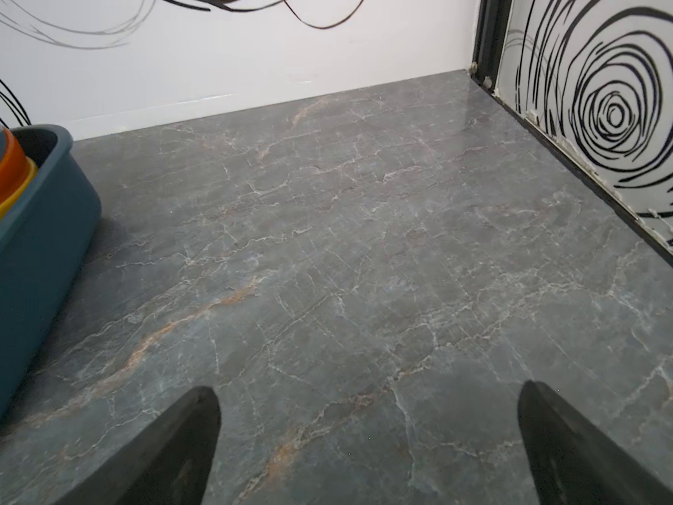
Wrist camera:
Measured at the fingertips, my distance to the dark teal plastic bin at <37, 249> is 22.6 centimeters.
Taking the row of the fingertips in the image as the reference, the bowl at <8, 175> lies above it.
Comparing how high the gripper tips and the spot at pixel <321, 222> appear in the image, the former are lower.
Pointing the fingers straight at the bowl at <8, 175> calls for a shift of 23.4 centimeters to the left and 1.3 centimeters up.
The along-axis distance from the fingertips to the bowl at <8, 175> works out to 14.1 centimeters.
